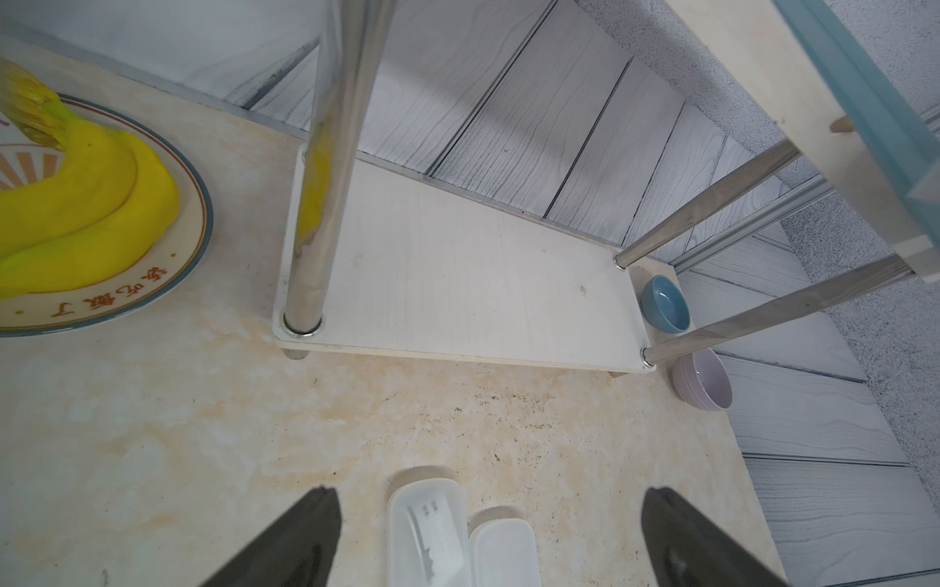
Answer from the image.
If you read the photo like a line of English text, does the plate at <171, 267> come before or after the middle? before
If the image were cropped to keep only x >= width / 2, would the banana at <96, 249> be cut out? yes
